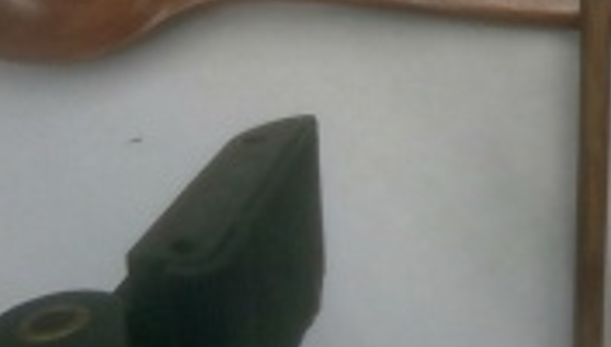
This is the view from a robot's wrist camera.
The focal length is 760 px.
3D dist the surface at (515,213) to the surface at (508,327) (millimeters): 24
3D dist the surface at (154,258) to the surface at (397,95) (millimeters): 107
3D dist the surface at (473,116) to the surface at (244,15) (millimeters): 60
